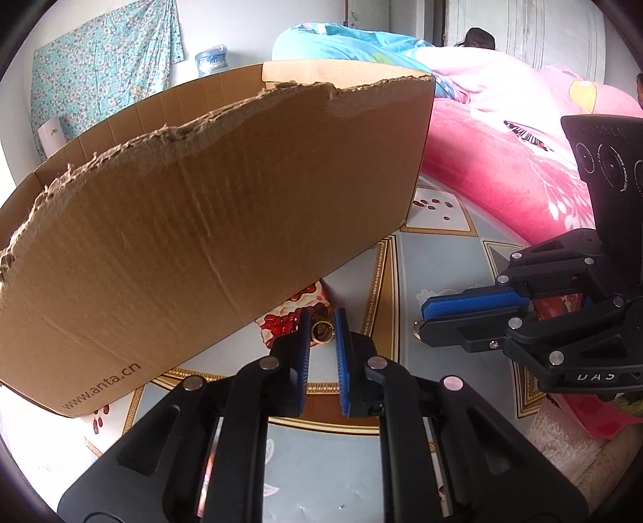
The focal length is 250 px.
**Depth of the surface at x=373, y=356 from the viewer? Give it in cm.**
8.3cm

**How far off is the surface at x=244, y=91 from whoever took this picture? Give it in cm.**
23.3cm

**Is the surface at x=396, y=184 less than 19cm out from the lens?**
yes

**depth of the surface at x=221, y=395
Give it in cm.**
6.8cm

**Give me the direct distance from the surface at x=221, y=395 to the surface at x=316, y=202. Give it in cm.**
8.7cm

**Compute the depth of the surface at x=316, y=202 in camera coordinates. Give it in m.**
0.109m

